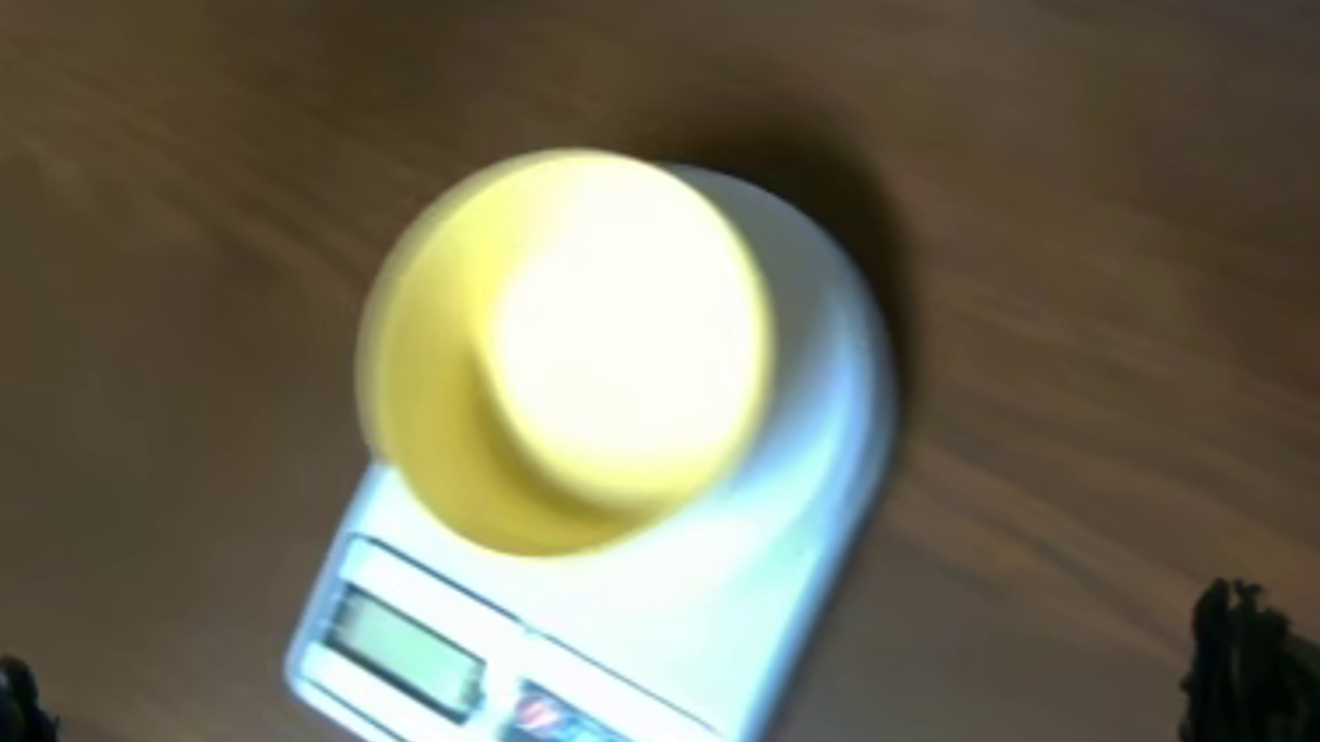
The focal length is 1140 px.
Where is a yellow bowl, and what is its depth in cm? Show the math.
Location: (565, 334)
Endpoints: (437, 203), (692, 496)
Apparent size = √((692 - 437)² + (496 - 203)²) = 388 px
Physical size ≈ 11.6 cm
Distance = focal length × physical size / apparent size = 1140 × 11.6 / 388 = 34.1 cm
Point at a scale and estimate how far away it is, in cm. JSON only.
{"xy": [565, 680], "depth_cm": 36.0}
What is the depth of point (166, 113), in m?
0.500
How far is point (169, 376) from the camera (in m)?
0.464
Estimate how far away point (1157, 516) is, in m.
0.339
